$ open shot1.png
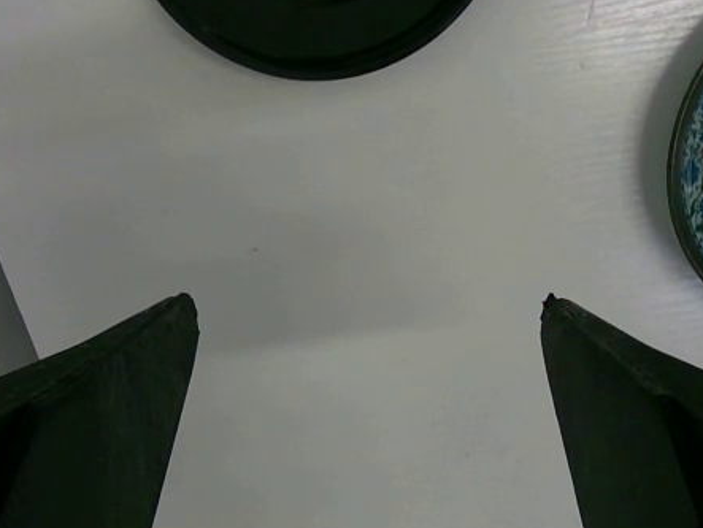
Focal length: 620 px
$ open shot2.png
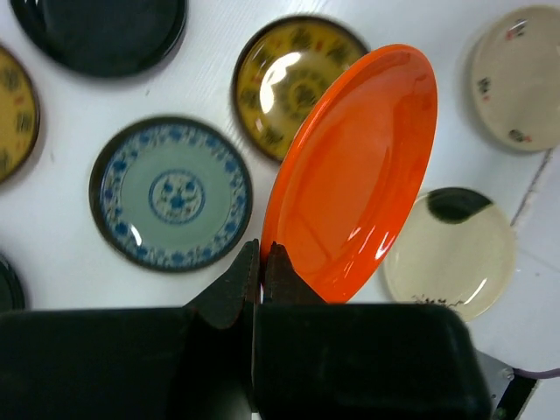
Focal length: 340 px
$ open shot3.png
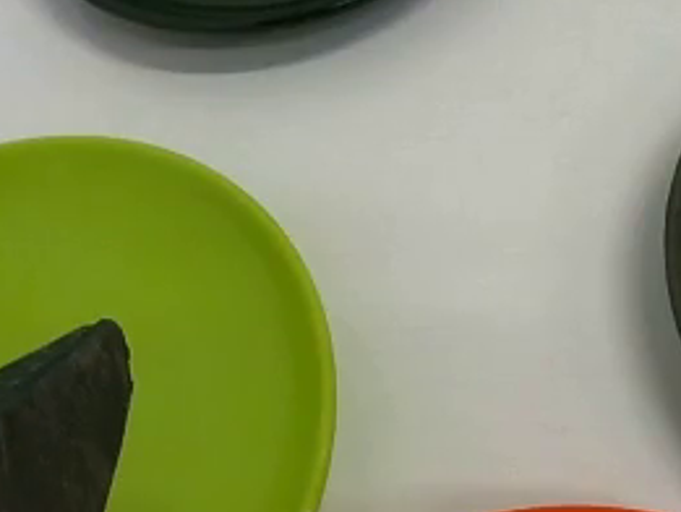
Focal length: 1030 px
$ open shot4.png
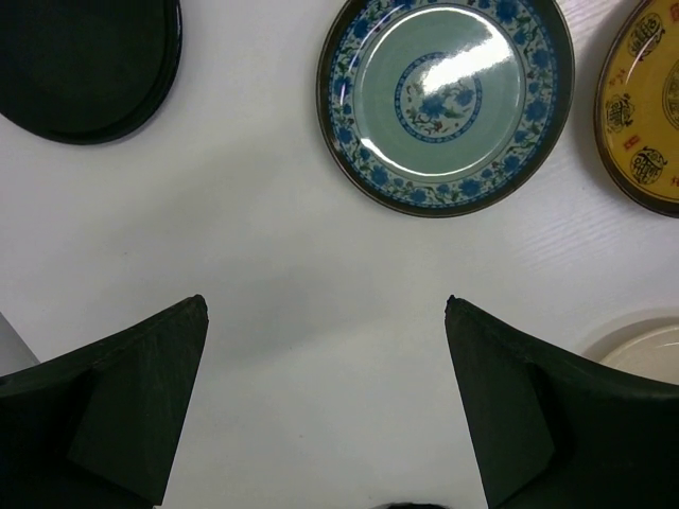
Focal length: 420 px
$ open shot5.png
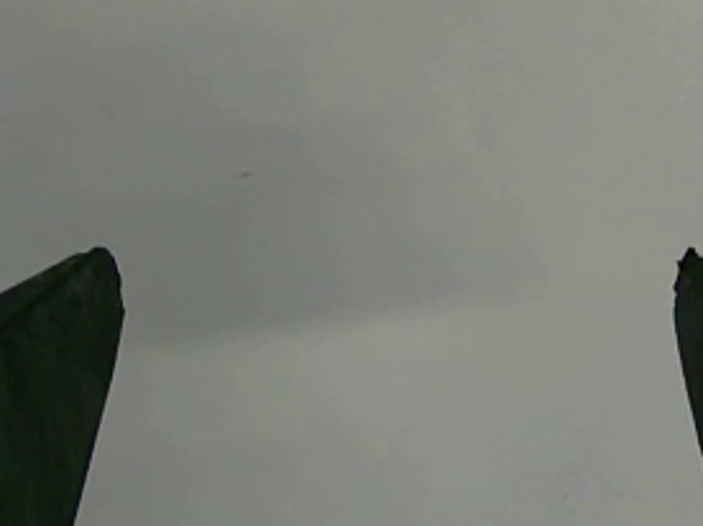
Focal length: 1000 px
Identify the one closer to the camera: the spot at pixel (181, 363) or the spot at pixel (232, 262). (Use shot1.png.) The spot at pixel (181, 363)
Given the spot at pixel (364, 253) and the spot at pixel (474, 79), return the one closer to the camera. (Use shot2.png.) The spot at pixel (364, 253)
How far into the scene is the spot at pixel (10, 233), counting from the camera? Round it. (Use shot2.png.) 13 inches
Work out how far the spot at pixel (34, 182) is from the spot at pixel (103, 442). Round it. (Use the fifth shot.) 4 inches
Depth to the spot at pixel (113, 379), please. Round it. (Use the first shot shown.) 4 inches
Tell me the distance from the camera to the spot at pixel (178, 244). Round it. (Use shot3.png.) 10 inches
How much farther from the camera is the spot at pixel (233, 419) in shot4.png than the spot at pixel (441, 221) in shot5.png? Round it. 2 inches
